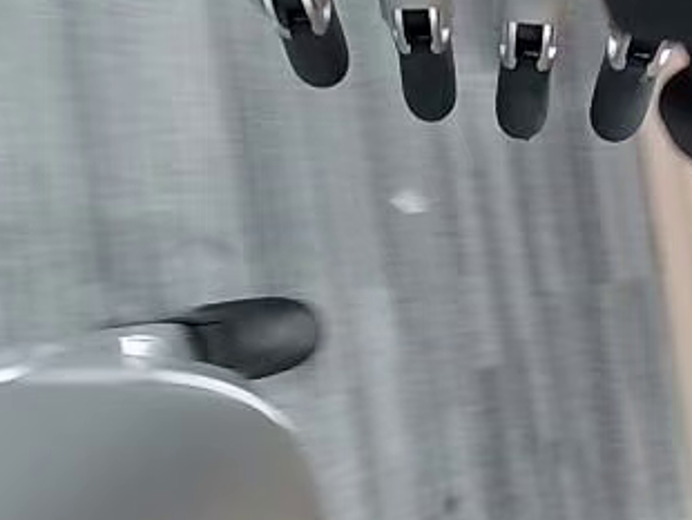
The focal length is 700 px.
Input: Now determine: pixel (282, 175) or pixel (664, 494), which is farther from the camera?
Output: Pixel (664, 494).
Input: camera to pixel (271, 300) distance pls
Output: About 0.634 m.
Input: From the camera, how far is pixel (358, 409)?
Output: About 0.652 m.
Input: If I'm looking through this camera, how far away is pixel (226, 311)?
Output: About 0.612 m.
